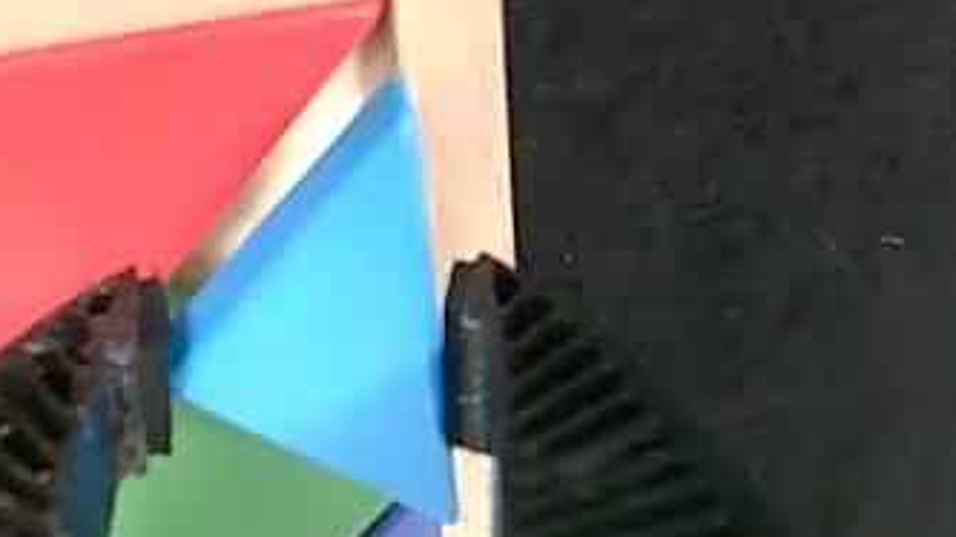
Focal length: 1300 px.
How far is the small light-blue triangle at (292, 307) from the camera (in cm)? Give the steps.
Physical span: about 2.5 cm
Opposite edges: (183, 314), (438, 299)
Span in pixels = sqrt((438 - 183)^2 + (314 - 299)^2) = 255 px
Distance from the camera = focal length * physical span / span in pixels = 1300 * 2.5 / 255 = 12.7 cm
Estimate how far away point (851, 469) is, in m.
0.17
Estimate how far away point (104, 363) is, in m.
0.11
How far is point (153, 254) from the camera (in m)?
0.13
